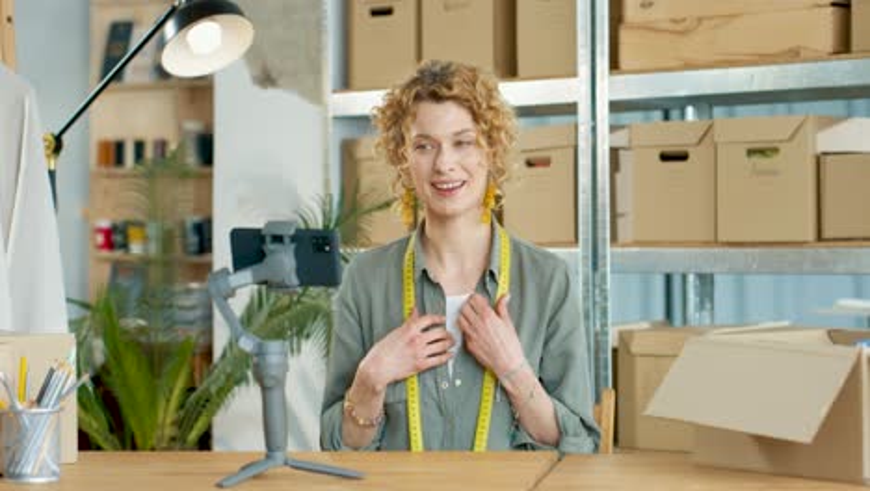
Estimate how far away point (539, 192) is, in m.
4.562
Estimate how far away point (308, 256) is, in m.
2.039
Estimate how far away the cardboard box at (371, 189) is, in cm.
503.9
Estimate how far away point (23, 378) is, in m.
2.133
